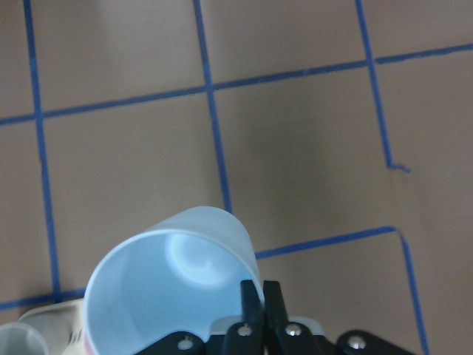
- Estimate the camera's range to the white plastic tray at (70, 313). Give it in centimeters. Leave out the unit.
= 44.5
